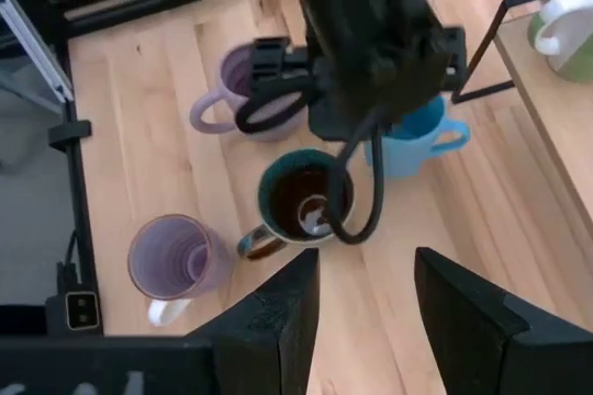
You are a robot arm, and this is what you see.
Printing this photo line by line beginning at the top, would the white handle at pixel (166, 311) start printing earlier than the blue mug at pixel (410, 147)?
No
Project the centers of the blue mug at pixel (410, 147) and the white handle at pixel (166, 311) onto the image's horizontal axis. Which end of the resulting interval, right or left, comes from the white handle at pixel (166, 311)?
Left
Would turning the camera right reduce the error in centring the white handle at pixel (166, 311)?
No
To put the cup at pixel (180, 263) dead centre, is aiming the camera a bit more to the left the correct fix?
Yes
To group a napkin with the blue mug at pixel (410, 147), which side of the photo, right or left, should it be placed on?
Right
